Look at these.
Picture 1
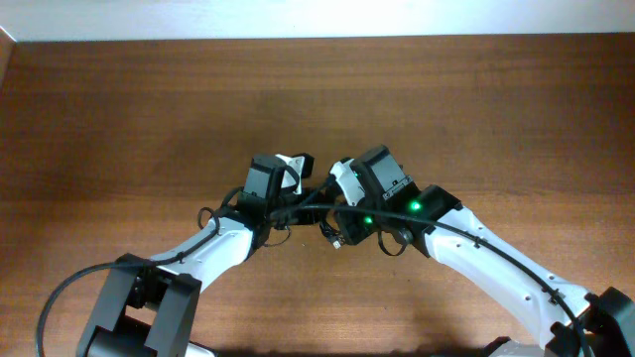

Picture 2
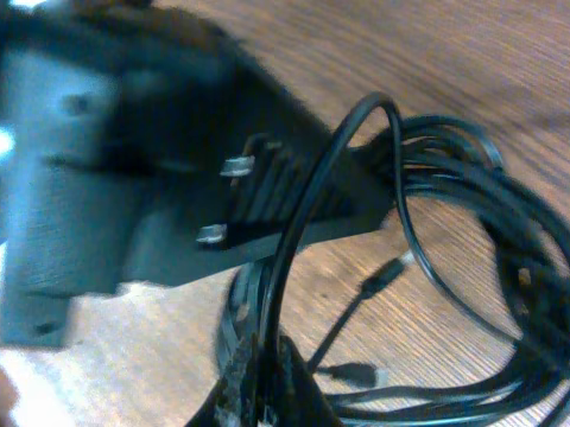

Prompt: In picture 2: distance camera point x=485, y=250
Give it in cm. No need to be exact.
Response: about 19 cm

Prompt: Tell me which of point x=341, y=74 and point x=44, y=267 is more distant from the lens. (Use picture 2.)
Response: point x=341, y=74

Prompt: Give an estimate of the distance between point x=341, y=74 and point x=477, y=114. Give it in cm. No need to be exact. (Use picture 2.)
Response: about 7 cm

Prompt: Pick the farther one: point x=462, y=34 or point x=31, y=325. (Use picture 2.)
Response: point x=462, y=34

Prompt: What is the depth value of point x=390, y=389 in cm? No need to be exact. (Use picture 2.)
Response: about 19 cm

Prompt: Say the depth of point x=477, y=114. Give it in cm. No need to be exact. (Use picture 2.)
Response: about 19 cm

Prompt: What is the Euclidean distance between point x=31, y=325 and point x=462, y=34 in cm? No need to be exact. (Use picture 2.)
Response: about 22 cm

